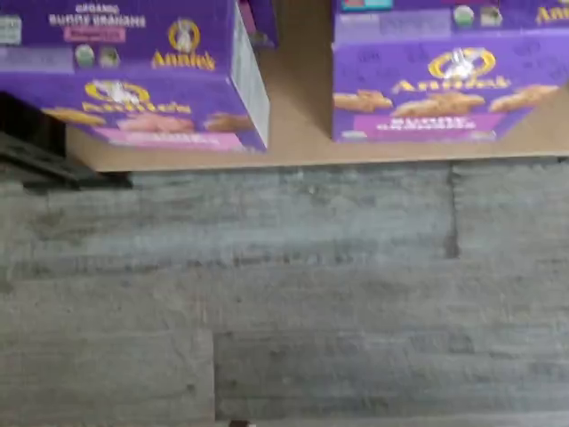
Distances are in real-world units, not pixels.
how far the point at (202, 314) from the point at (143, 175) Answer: 153 millimetres
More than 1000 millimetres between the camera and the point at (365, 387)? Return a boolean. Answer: false
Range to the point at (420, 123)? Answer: 397 millimetres
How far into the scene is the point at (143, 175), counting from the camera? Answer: 549 millimetres
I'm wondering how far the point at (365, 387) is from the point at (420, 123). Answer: 256 millimetres
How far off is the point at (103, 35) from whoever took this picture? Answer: 271 millimetres
